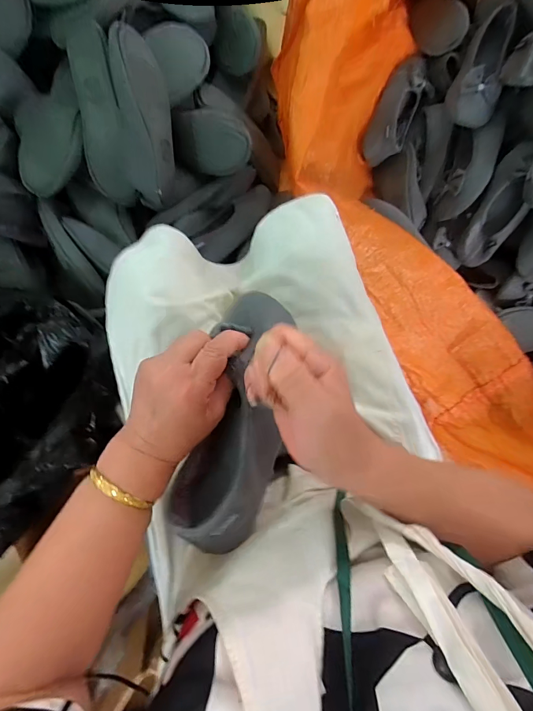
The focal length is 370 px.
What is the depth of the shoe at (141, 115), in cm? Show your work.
Edge pixels: (130, 25), (155, 210)
Actual span parallel to the image plane ≈ 29.9 cm
Span in pixels = √((155 − 130)² + (210 − 25)²) = 187 px
Distance = focal length × actual span ÷ span in pixels = 370 × 29.9 ÷ 187 = 59.2 cm
